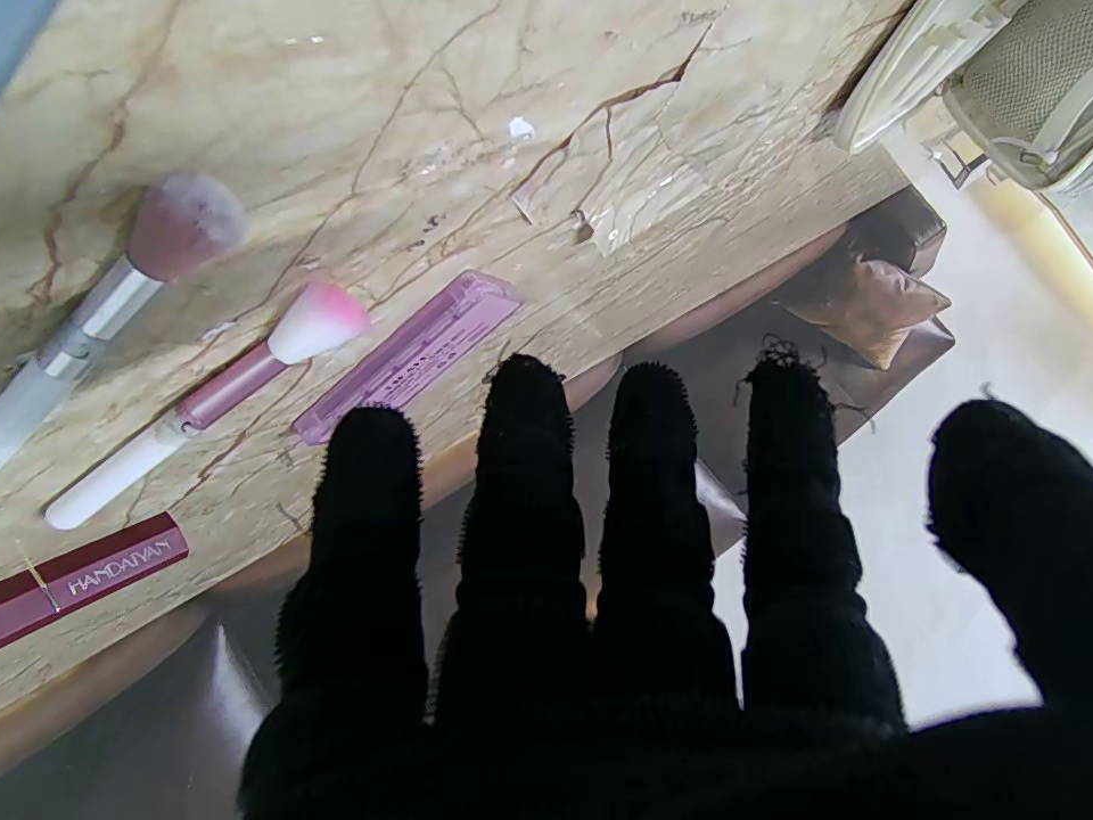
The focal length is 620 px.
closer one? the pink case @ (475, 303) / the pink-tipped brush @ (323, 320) pink-tipped brush
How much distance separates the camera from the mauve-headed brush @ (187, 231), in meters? 0.139
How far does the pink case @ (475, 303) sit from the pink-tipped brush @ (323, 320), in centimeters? 7.8
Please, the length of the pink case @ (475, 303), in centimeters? 12.3
